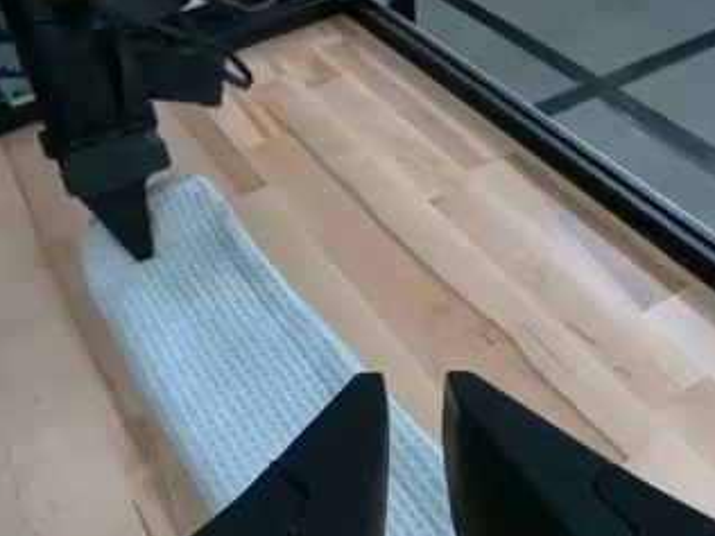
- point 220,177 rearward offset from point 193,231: 8.2 centimeters
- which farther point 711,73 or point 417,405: point 711,73
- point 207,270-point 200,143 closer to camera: point 207,270
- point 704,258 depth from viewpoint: 46.1 centimeters
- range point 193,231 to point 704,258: 32.8 centimeters
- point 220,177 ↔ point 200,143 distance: 5.2 centimeters
